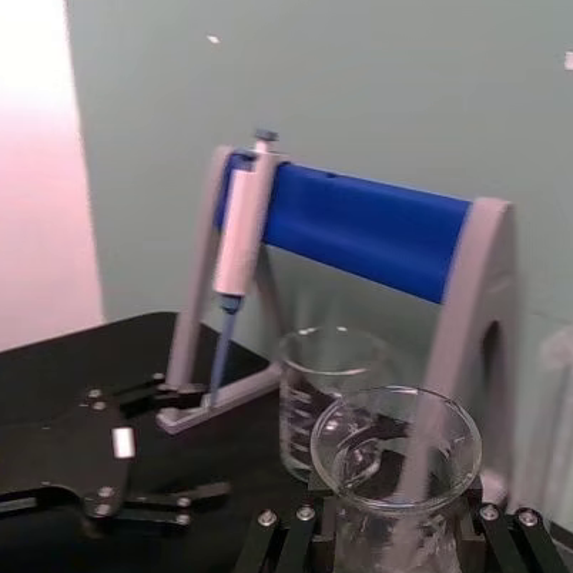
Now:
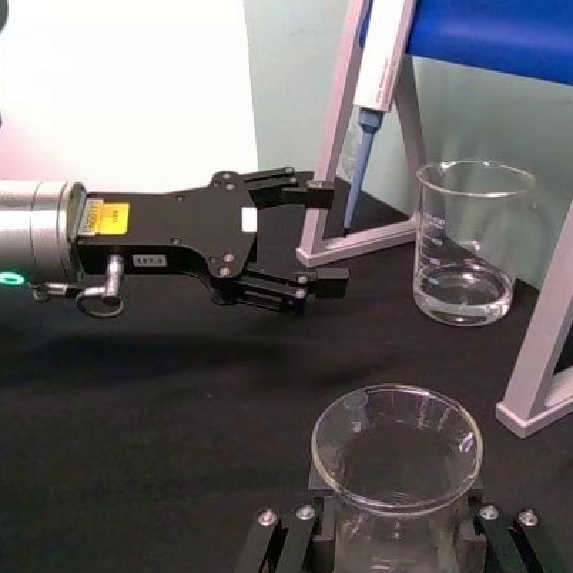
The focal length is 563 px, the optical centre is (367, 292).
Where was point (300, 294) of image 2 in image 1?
[182, 520]
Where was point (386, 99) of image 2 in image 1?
[246, 284]
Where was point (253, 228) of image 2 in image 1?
[128, 453]
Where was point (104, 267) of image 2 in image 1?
out of view
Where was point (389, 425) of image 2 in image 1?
out of view
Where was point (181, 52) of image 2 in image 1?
[14, 191]
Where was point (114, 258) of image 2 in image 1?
out of view
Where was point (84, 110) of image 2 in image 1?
out of view
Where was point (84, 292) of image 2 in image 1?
out of view
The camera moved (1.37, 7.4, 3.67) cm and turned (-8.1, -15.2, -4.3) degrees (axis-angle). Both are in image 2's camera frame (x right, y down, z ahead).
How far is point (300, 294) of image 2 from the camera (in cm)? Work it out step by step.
Match in image 1: (182, 520)
Lens distortion: small
Corrected for the turn = (182, 520) rotated by (8.1, 15.2, 4.3) degrees = (330, 415)
Shift in y = 415 - 294 = 121 px
Pixels from centre = 415 - 292 = 123 px
Depth = (focal length * move down - pixels from centre * move ahead) / shift = (563 * 7.4 - 123 * 3.67) / 121 = (4166.2 - 451.41) / 121 = 3714.79 / 121 = 30.7 cm
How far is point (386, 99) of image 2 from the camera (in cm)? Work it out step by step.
Match in image 1: (246, 284)
Lens distortion: small
Corrected for the turn = (246, 284) rotated by (8.1, 15.2, 4.3) degrees = (401, 201)
Shift in y = 201 - 99 = 102 px
Pixels from centre = 201 - 292 = -91 px
Depth = (focal length * move down - pixels from centre * move ahead) / shift = (563 * 7.4 - (-91) * 3.67) / 102 = (4166.2 - (-333.97)) / 102 = 4500.17 / 102 = 44.1 cm
